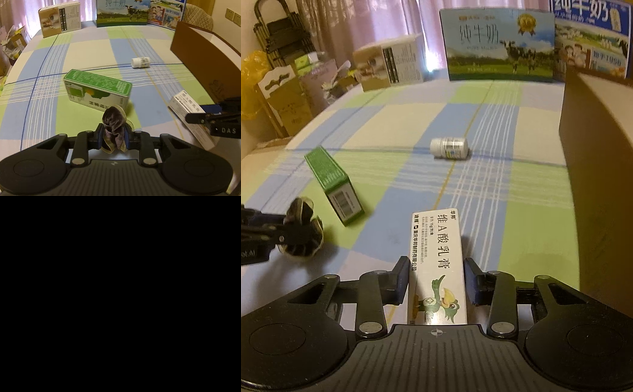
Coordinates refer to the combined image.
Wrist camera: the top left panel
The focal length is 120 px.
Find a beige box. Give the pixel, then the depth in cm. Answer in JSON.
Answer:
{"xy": [60, 18], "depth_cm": 38.7}

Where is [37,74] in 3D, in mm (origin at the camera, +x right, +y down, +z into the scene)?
(-225, -64, 271)

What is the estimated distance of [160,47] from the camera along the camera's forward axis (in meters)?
0.409

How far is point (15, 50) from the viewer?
0.656m

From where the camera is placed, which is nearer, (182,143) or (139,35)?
(182,143)

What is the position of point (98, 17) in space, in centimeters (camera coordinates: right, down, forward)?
(-9.5, -36.0, 45.0)

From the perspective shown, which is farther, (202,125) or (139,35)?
(139,35)

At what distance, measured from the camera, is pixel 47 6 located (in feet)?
2.934

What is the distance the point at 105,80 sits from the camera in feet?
0.626

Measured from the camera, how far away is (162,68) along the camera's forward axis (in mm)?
323

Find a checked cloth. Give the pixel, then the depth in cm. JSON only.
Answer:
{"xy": [88, 51], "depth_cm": 34.8}

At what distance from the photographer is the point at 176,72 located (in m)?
0.318

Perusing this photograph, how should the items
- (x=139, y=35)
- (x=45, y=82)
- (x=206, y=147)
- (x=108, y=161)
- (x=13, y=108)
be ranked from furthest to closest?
1. (x=139, y=35)
2. (x=45, y=82)
3. (x=13, y=108)
4. (x=206, y=147)
5. (x=108, y=161)

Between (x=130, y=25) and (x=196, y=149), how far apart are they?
62.3 centimetres

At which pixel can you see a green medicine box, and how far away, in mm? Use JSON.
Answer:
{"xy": [98, 89], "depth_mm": 180}

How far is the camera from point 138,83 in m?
0.275

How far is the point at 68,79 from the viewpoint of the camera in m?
0.188

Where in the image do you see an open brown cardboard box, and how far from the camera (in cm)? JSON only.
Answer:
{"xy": [207, 61], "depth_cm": 25.3}

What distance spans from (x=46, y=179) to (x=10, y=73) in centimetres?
40.6

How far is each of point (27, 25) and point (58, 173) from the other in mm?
1708

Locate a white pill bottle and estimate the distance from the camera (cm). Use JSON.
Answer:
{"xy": [140, 62], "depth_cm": 30.0}

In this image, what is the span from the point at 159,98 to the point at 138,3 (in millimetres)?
496
